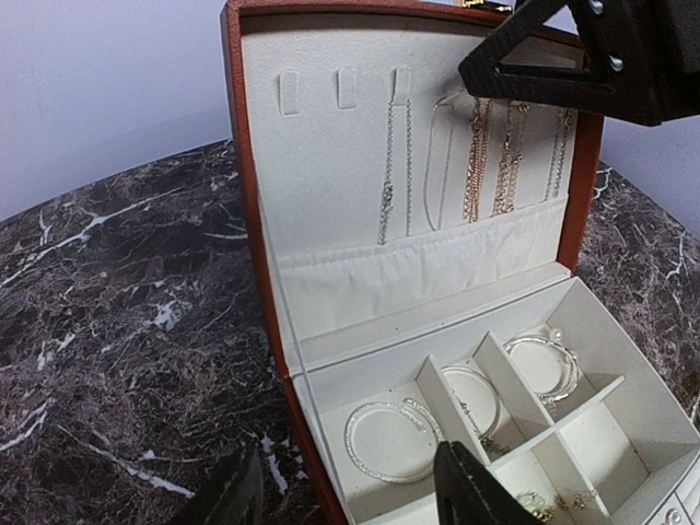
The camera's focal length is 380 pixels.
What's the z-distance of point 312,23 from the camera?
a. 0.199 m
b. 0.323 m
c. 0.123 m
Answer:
c
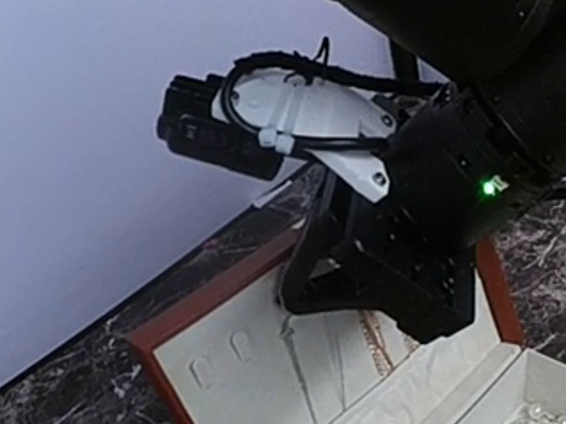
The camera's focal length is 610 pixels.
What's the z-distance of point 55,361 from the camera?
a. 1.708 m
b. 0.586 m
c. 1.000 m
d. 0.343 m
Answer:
b
